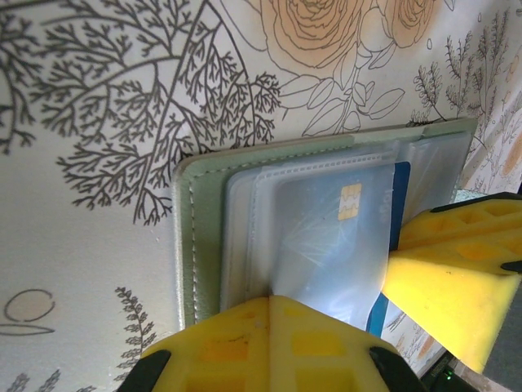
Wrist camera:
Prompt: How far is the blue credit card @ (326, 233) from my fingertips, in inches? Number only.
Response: 1

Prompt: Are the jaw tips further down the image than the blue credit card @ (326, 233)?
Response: yes

